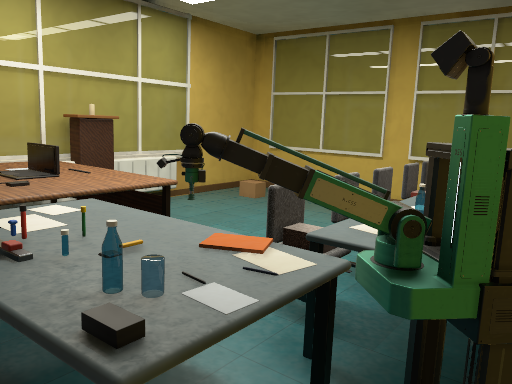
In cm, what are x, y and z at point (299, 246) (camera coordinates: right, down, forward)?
(29.5, 37.0, 294.2)

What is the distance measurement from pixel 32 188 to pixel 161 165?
2.39 m

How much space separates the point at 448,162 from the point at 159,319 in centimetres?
108.3

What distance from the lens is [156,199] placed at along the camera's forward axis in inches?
163.29

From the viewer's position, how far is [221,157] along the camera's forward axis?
1258 millimetres

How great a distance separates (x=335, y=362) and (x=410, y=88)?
18.185ft

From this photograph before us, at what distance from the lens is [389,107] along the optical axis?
23.318 ft

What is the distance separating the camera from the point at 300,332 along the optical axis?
272.8 cm

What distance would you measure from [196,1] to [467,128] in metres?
5.67

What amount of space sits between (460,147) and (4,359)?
7.942 ft

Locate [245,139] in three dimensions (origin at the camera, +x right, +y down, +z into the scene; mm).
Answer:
(-211, -1055, 8717)

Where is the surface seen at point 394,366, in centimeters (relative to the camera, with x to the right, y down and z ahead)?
(76.1, 95.9, 238.2)

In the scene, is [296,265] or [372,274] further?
[296,265]

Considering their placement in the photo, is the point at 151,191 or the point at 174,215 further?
the point at 151,191

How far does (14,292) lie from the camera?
140.5 cm

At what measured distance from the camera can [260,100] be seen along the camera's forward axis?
8.67 meters

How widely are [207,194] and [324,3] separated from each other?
141.64 inches

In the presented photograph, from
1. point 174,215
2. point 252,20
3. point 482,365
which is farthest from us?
point 252,20

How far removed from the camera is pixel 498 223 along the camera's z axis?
1166mm

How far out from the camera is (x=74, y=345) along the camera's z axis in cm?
109.7

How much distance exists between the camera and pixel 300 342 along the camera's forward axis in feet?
8.54

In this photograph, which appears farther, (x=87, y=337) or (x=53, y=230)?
(x=53, y=230)

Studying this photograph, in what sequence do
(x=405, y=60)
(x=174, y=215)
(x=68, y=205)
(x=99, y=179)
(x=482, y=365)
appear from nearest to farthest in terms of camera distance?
(x=482, y=365) → (x=68, y=205) → (x=99, y=179) → (x=174, y=215) → (x=405, y=60)
